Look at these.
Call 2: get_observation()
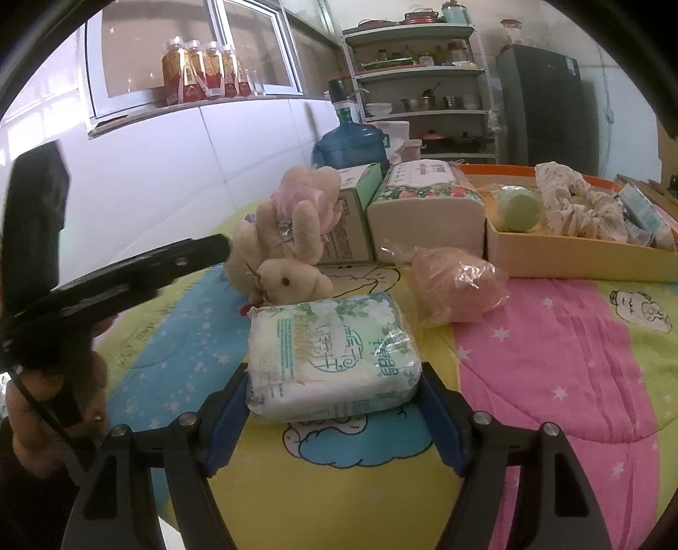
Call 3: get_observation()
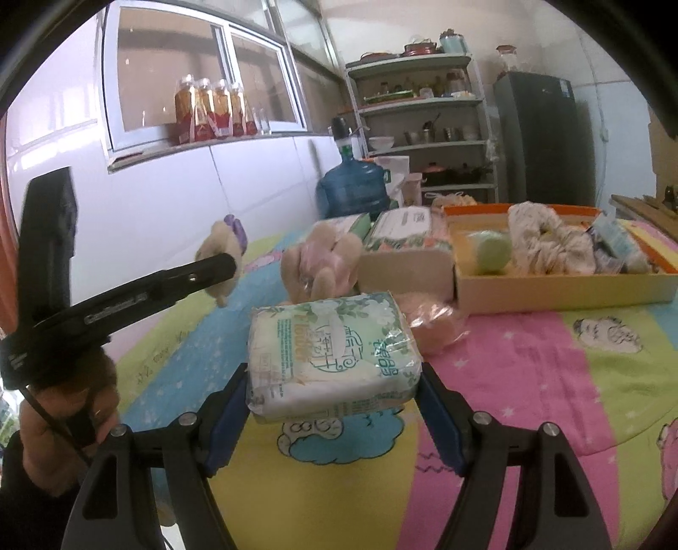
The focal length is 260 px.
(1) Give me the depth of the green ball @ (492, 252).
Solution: Around 21.4 centimeters
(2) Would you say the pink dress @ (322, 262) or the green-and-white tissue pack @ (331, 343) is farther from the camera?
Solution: The pink dress
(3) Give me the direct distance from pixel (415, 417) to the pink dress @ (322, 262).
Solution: Around 13.1 centimeters
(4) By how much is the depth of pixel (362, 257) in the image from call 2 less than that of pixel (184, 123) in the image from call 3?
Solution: 19.4 centimeters
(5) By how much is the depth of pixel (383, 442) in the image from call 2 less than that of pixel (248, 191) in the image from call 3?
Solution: 50.9 centimeters
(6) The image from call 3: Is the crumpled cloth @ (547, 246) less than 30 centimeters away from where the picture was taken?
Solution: Yes
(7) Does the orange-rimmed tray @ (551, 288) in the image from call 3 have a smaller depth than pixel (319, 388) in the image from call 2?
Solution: No
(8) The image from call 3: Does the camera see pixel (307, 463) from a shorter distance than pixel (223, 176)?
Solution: Yes
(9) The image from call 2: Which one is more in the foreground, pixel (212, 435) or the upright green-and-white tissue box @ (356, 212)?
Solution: Pixel (212, 435)
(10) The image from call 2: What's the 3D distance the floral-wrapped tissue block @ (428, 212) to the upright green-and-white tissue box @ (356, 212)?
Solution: Around 5.3 centimeters
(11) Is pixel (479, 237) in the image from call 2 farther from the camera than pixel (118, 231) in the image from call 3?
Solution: No
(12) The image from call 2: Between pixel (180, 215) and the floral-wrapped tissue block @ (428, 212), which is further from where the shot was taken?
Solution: Pixel (180, 215)
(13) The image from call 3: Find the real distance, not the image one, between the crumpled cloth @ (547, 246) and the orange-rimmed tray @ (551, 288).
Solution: Around 4.6 centimeters
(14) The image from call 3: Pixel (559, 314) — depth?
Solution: Around 15.8 centimeters
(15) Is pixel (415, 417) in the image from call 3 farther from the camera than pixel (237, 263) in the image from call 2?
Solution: No
